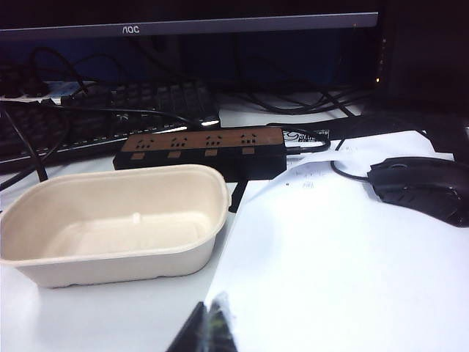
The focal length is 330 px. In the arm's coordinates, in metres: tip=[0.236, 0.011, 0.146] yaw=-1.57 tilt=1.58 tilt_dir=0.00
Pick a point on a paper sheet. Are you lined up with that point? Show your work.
Paper sheet: at (327, 268)
Spot straight below the gripper: below the picture
Offset right in the picture ≈ 0.069 m
Offset up in the picture ≈ 0.129 m
Picture right, in the arm's axes = (cos(yaw), sin(yaw)) = (cos(-1.57), sin(-1.57)) = (0.001, -1.000)
Picture up, in the arm's axes = (-sin(yaw), cos(yaw)) = (1.000, 0.001)
Move = offset right * picture right + offset up * picture up = 0.069 * (0.001, -1.000) + 0.129 * (1.000, 0.001) = (0.129, -0.069) m
New position = tip + move = (0.236, 0.011) + (0.129, -0.069) = (0.365, -0.058) m
Length of the move = sqrt(0.129^2 + (-0.069)^2) = 0.146 m
Lined up (within 0.02 m)? 0.146 >= 0.02, so no
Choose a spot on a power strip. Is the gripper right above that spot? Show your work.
Power strip: at (245, 154)
Spot straight below the gripper: below the picture
Offset right in the picture ≈ 0.005 m
Offset up in the picture ≈ 0.263 m
Picture right, in the arm's axes = (cos(yaw), sin(yaw)) = (cos(-1.57), sin(-1.57)) = (0.001, -1.000)
Picture up, in the arm's axes = (-sin(yaw), cos(yaw)) = (1.000, 0.001)
Move = offset right * picture right + offset up * picture up = 0.005 * (0.001, -1.000) + 0.263 * (1.000, 0.001) = (0.263, -0.005) m
New position = tip + move = (0.236, 0.011) + (0.263, -0.005) = (0.499, 0.006) m
Length of the move = sqrt(0.263^2 + (-0.005)^2) = 0.263 m
Lined up (within 0.02 m)? 0.263 >= 0.02, so no
